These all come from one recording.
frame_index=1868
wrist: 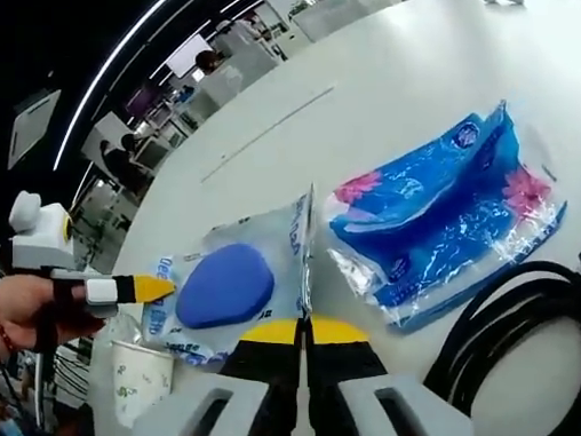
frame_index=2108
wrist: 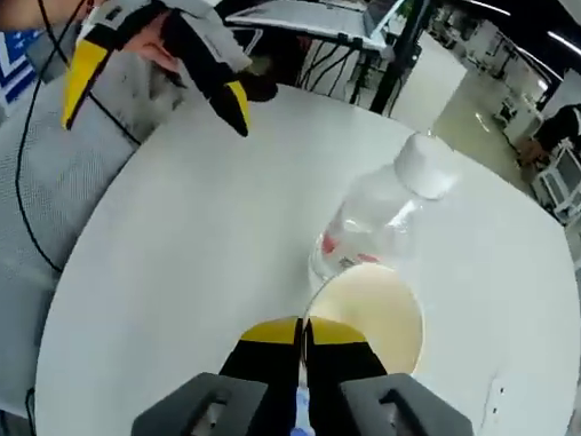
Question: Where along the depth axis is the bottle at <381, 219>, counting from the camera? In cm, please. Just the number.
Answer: 12.6

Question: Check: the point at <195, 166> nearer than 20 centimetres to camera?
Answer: No

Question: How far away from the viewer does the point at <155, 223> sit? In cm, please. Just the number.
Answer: 23.8

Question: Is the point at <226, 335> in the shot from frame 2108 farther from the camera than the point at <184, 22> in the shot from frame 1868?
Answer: No

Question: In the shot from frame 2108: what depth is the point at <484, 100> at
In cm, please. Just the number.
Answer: 286.4

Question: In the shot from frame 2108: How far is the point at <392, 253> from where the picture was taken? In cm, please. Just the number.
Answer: 13.5

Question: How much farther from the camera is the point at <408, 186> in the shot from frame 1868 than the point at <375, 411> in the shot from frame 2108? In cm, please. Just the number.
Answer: 9.4

